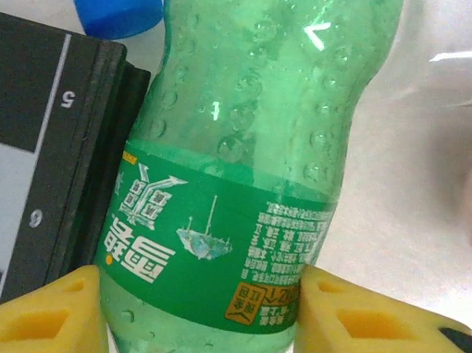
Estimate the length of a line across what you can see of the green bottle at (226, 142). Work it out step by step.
Real size ≈ 5.1 cm
Edges: (138, 119), (341, 173)
Size in the image = √((341 − 138)² + (173 − 119)²) = 210 px
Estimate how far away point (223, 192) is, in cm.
7.4
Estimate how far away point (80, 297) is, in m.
0.07
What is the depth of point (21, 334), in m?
0.07
